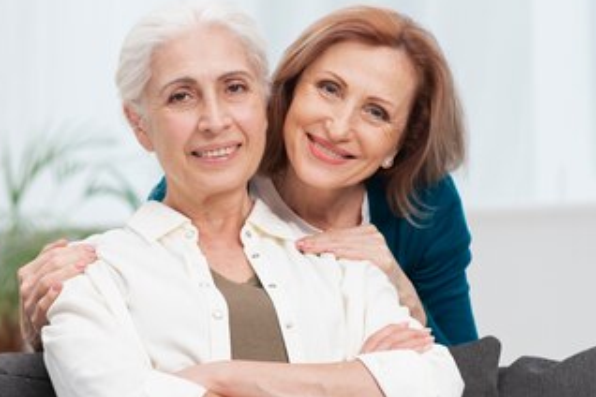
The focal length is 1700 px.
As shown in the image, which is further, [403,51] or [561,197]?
[561,197]

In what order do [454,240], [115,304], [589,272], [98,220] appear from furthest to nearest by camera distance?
1. [98,220]
2. [589,272]
3. [454,240]
4. [115,304]

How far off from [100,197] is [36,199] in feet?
0.79

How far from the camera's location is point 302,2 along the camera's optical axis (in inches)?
210

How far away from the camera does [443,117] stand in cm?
266

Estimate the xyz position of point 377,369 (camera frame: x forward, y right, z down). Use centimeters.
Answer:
(224, 11, 23)

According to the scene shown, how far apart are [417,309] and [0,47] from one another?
12.2 feet

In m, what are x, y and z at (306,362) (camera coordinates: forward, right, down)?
(2.31, 0.01, 0.22)

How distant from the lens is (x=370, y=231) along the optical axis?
8.48ft

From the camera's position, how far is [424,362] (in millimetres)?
2286

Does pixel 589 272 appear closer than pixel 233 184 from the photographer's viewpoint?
No

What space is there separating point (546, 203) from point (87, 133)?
6.14 feet

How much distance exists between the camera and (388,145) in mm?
2633

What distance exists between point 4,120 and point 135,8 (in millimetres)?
625

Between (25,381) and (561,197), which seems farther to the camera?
(561,197)

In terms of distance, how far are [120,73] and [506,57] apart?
103 inches

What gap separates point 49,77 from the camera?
19.7 feet

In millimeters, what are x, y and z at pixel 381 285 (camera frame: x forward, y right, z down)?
(2471, 121, 126)

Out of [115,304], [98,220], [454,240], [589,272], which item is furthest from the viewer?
[98,220]

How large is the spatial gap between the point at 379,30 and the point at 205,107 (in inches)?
15.2

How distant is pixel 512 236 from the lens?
190 inches

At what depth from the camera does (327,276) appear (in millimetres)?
2441

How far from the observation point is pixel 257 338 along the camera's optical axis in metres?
2.33
